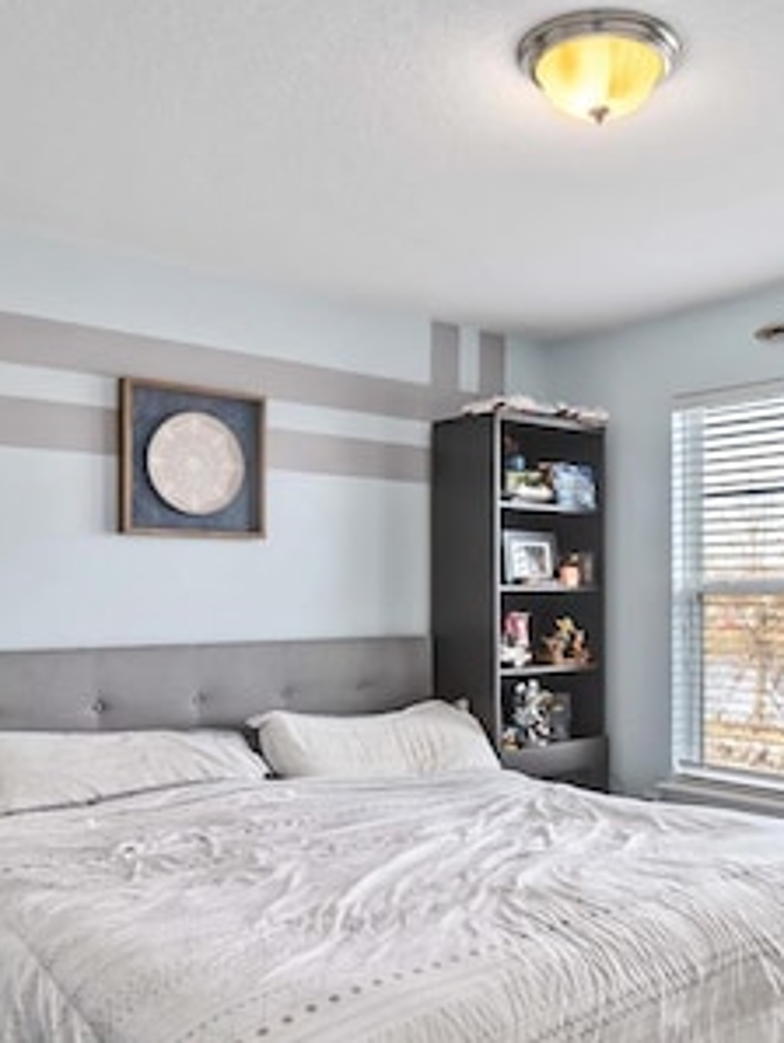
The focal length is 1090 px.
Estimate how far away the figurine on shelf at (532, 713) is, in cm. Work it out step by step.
Endpoints: (528, 678), (530, 746)
Physical size ≈ 27.8 cm
Size in pixels = √((530 - 528)² + (746 - 678)²) = 68 px
Distance from the camera = focal length · physical size / size in pixels = 1090 · 27.8 / 68 = 445.6 cm
